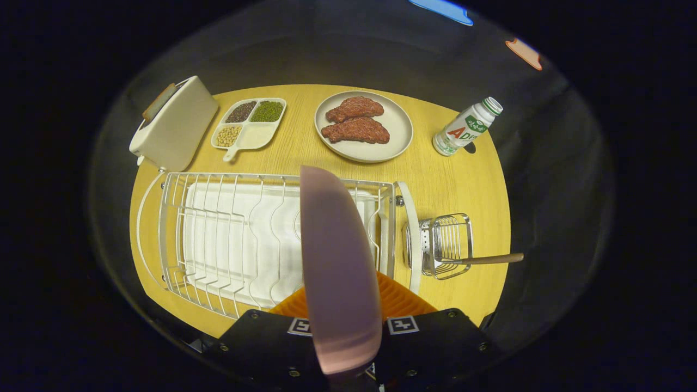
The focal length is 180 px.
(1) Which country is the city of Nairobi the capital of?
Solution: Nairobi is the capital of Kenya.
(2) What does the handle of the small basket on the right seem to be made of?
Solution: The handle seems to be made of wood.
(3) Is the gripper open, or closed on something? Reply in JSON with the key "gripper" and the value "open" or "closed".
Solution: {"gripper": "closed"}
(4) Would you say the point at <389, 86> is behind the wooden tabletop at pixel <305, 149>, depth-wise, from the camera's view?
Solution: Yep
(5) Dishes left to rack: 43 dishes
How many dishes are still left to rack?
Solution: There are 43 dishes left to rack.
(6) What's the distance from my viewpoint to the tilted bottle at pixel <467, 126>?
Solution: Around 9.8 inches
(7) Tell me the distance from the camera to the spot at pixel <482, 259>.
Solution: Around 7.4 inches
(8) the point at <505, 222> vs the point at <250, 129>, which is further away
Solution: The point at <505, 222>
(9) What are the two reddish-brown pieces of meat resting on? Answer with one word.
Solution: Plate
